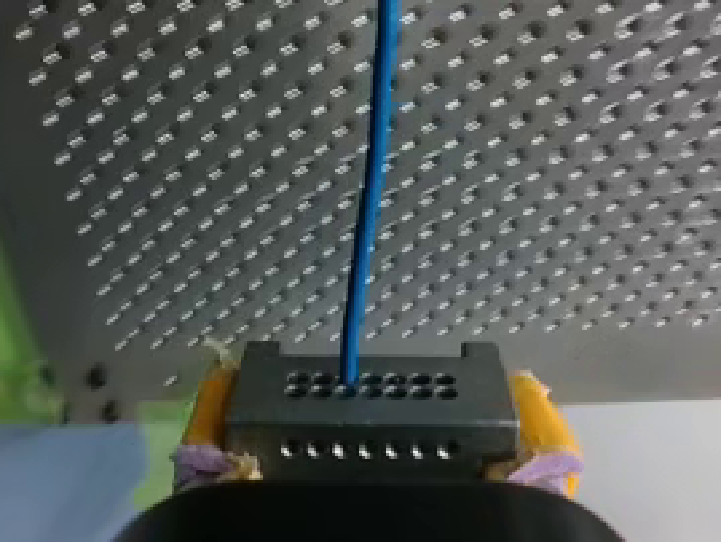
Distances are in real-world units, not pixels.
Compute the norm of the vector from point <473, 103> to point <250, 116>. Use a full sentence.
A straight line from point <473, 103> to point <250, 116> would be 0.100 meters long.
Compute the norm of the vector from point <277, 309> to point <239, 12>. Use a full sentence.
A straight line from point <277, 309> to point <239, 12> would be 0.165 meters long.
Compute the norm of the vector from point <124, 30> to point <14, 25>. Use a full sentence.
A straight line from point <124, 30> to point <14, 25> would be 0.044 meters long.
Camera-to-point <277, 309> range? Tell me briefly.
The scene depth at point <277, 309> is 0.437 meters.
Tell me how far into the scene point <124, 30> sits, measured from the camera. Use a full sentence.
Seen from the camera, point <124, 30> lies at a depth of 0.341 meters.
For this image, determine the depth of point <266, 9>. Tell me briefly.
Looking through the camera, point <266, 9> is about 0.332 meters away.
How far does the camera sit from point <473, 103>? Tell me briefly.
The z-distance from the camera to point <473, 103> is 0.360 meters.
